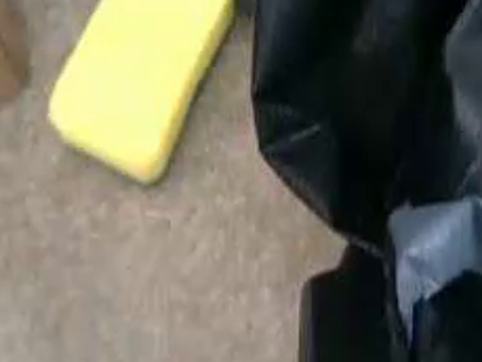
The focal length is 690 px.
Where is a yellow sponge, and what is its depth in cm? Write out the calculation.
Location: (152, 36)
Opposite edges: (88, 23), (199, 79)
Size in pixels = √((199 − 88)² + (79 − 23)²) = 124 px
Real size ≈ 6.8 cm
Distance = focal length × real size ÷ size in pixels = 690 × 6.8 ÷ 124 = 37.8 cm
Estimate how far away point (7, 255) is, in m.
0.382
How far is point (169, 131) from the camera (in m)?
0.386
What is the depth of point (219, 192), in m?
0.396
